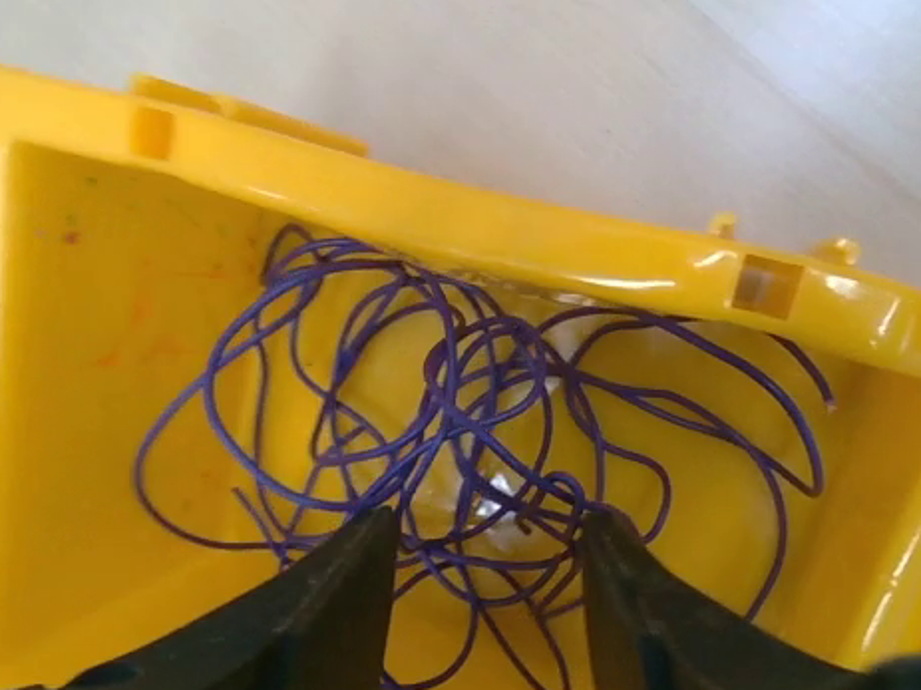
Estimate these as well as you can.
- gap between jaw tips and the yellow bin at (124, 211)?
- Estimated at 0.087 metres.
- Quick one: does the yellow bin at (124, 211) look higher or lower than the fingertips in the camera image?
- The yellow bin at (124, 211) is higher in the camera image.
